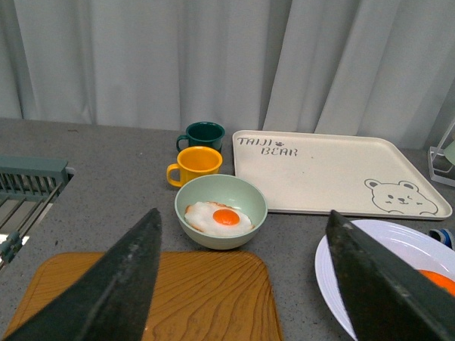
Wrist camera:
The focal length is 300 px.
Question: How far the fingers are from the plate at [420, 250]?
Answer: approx. 441 millimetres

